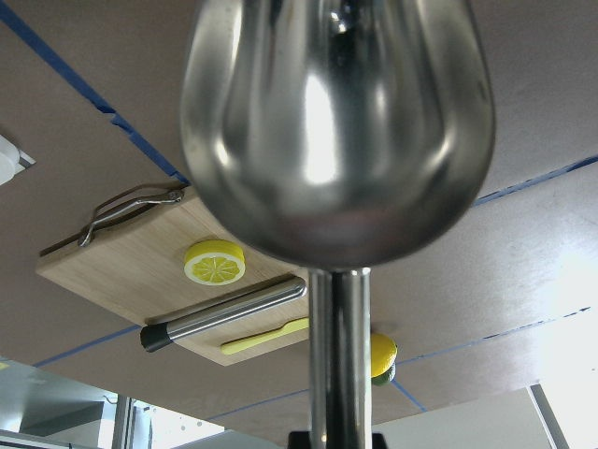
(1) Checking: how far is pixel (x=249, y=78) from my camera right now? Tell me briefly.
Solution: Close to 9.8 centimeters.
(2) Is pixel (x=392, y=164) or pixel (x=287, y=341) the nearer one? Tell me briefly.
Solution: Pixel (x=392, y=164), by the look of it.
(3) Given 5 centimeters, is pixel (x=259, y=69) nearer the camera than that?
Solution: no
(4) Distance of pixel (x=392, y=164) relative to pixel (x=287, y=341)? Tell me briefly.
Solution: Around 56.2 centimeters.
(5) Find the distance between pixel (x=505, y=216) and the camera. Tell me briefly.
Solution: Around 47.5 centimeters.
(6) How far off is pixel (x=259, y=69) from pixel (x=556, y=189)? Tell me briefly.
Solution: The distance is about 44.8 centimeters.
